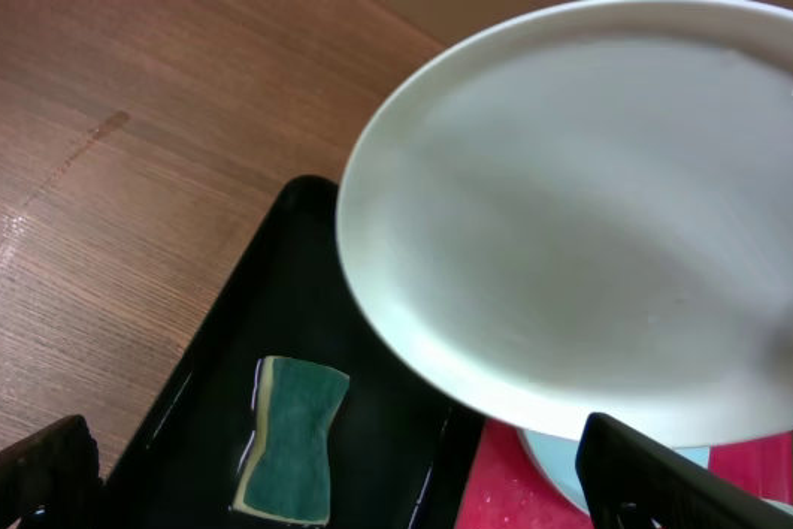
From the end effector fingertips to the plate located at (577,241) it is 0.142 m.
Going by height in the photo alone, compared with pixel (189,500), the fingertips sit higher.
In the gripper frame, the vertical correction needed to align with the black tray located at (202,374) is 0.119 m down.
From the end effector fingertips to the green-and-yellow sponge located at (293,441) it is 0.204 m.
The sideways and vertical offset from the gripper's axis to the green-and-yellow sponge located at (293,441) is 0.026 m to the left and 0.145 m down.
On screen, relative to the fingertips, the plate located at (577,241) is higher.
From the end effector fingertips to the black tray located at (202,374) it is 0.225 m.
